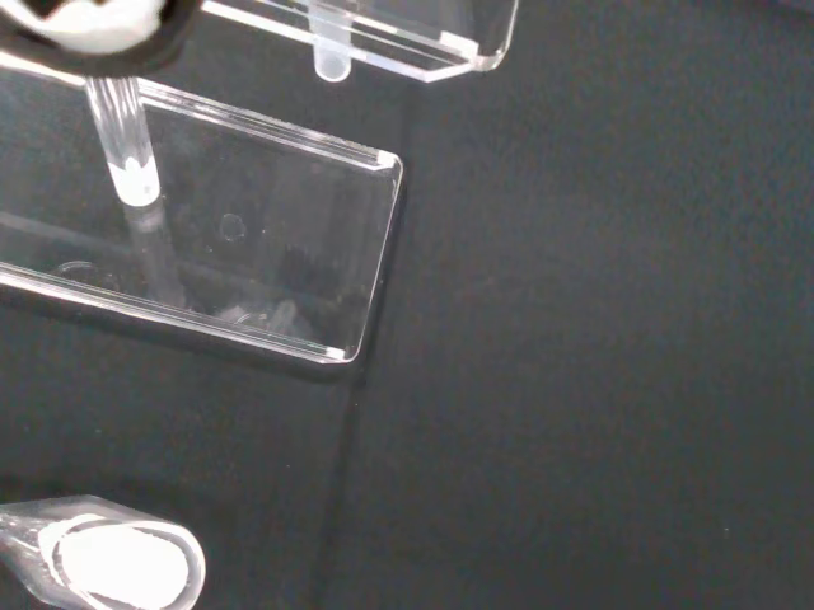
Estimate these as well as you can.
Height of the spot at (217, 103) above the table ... 0 mm
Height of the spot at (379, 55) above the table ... 181 mm
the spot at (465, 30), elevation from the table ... 186 mm
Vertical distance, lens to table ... 299 mm
